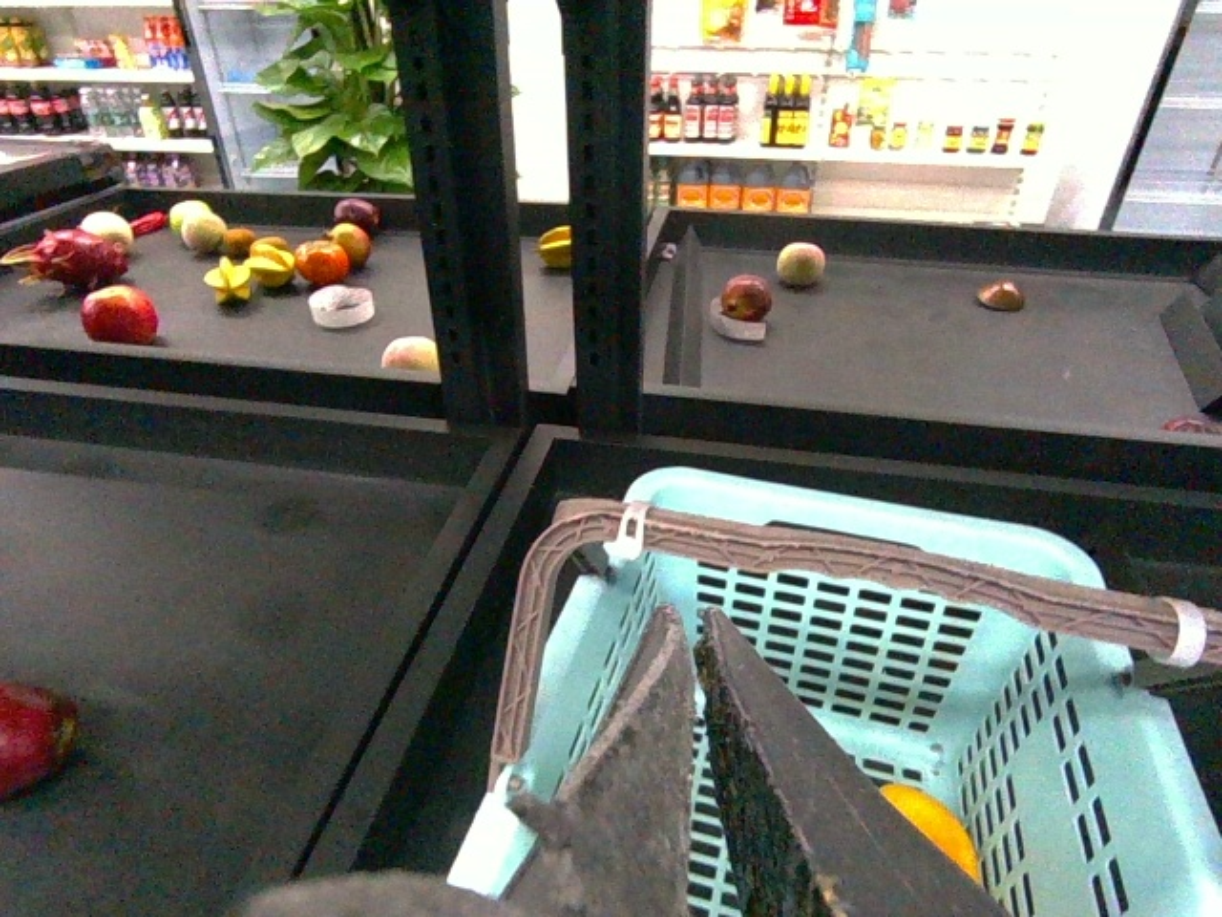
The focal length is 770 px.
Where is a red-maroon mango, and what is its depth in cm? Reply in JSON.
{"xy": [29, 734], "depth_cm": 52.1}
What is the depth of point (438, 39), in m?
0.625
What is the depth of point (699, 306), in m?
1.259
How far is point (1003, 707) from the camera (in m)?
0.485
